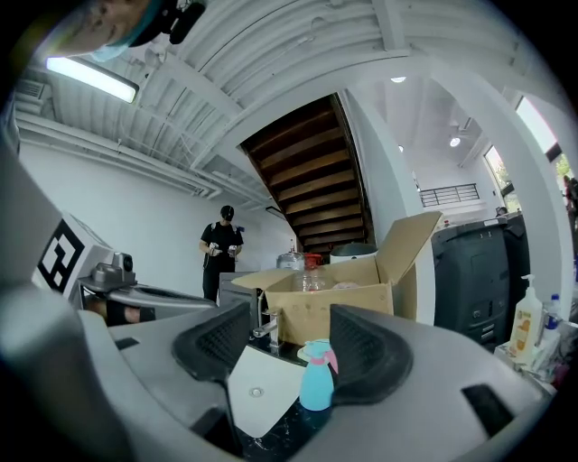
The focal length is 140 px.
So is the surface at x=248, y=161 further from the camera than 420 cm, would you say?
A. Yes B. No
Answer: B
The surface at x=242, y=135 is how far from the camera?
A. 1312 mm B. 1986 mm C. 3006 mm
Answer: A
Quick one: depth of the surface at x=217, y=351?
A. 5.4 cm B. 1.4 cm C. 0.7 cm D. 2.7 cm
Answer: A
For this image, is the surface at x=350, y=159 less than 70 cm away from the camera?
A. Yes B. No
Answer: B
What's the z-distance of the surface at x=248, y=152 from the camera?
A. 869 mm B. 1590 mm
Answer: B
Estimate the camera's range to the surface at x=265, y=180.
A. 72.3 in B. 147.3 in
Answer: A
